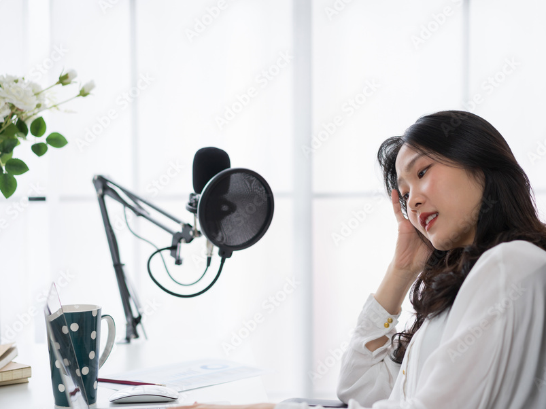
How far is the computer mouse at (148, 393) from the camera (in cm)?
101.3
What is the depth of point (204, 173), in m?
1.104
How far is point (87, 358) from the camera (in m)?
0.972
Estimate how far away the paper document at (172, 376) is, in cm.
123.1
